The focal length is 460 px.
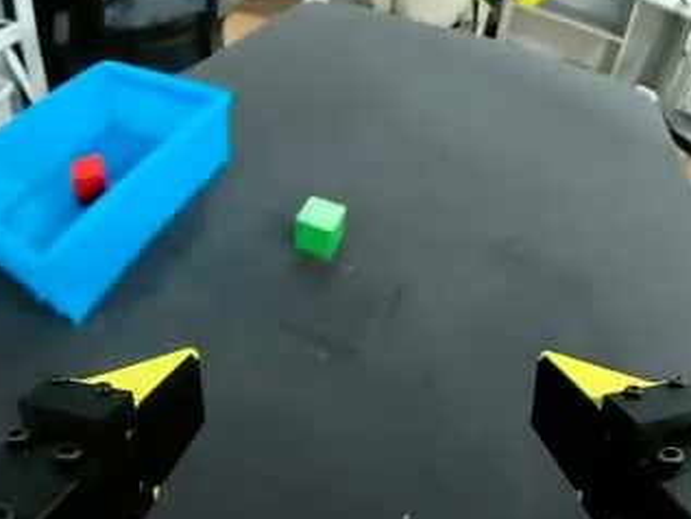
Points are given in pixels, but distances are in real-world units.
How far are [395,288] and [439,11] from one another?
6.188 ft

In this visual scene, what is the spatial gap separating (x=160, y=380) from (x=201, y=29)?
1.268 meters

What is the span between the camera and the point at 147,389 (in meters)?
0.088

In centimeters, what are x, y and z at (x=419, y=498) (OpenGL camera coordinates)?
(4.0, -13.9, -23.7)

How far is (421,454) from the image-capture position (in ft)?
0.841

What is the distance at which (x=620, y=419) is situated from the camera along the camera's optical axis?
2.72 inches

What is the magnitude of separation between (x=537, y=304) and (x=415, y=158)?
0.200 metres

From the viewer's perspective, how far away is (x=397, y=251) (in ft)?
1.204

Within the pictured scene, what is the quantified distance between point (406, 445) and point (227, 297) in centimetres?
15.7

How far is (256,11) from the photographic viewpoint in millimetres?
2667

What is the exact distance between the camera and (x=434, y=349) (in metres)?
0.308

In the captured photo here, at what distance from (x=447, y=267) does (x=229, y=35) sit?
2.461m

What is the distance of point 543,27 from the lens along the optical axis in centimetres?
243.6

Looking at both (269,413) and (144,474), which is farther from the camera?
(269,413)

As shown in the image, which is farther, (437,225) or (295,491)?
(437,225)

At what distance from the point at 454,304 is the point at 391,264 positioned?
0.190 ft

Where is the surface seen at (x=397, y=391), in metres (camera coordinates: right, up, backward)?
(0.032, -0.085, -0.285)

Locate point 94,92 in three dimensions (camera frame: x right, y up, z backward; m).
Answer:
(-0.259, 0.159, -0.397)

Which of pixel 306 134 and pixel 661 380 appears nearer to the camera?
pixel 661 380

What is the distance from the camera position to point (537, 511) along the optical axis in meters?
0.231

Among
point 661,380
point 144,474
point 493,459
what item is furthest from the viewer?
point 661,380

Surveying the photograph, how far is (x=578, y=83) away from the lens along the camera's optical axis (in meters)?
0.662

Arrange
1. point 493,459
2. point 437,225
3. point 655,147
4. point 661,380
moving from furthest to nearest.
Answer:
point 655,147
point 437,225
point 661,380
point 493,459
